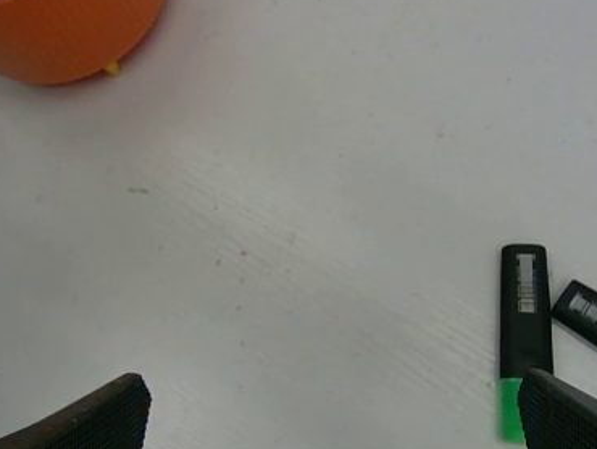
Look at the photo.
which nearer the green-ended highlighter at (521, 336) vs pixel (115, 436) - Pixel (115, 436)
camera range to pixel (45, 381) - 36.2 centimeters
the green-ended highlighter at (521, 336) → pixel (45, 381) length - 26.5 centimeters
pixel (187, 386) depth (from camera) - 34.9 centimeters
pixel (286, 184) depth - 38.0 centimeters
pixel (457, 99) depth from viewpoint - 38.1 centimeters
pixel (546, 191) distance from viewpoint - 35.4 centimeters
